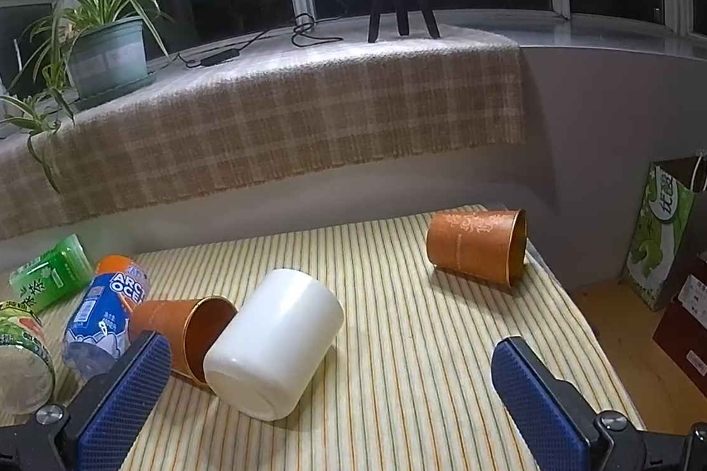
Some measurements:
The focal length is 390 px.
To separate the white cup at column 267, row 355 from the orange cup at column 480, row 244 by inserting the gripper between them, on which side of the white cup at column 267, row 355 does it enter in the image, left or right?
A: right B: left

A: right

If the orange cup at column 480, row 244 were pushed straight toward the white cup at column 267, row 355, which way would it move from the camera's view, left or right?
A: right B: left

B: left

